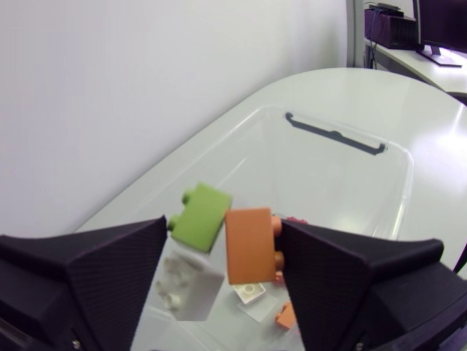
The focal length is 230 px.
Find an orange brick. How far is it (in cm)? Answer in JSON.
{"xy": [251, 244], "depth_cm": 8.8}
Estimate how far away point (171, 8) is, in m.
0.400
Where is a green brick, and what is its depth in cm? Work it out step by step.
Position in the image: (200, 217)
Endpoints: (185, 244), (213, 188)
Size in the image = sqrt((213 - 185)^2 + (244 - 188)^2) = 63 px
Physical size ≈ 2.8 cm
Depth = focal length * physical size / size in the image = 230 * 2.8 / 63 = 10.2 cm
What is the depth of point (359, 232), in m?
0.290
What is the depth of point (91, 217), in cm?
44.5
